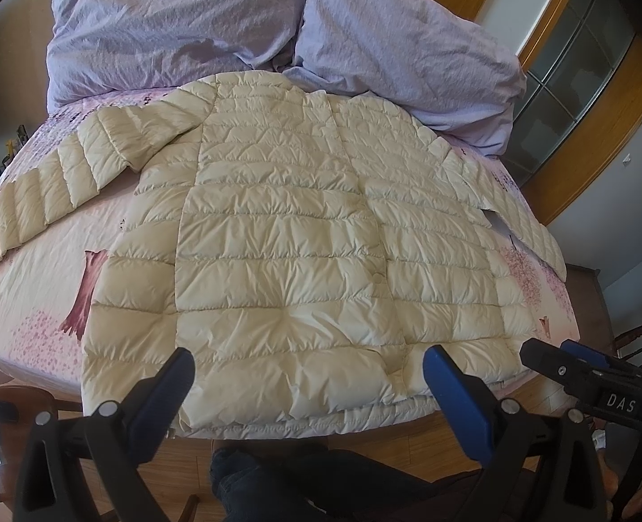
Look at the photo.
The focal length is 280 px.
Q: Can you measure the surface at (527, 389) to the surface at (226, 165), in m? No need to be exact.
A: 1.87m
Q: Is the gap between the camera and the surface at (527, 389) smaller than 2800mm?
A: Yes
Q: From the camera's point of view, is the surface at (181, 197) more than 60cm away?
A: No
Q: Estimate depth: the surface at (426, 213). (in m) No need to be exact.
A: 0.34m
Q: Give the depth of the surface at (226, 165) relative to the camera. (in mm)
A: 287mm
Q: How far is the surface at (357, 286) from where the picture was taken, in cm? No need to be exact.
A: 25cm
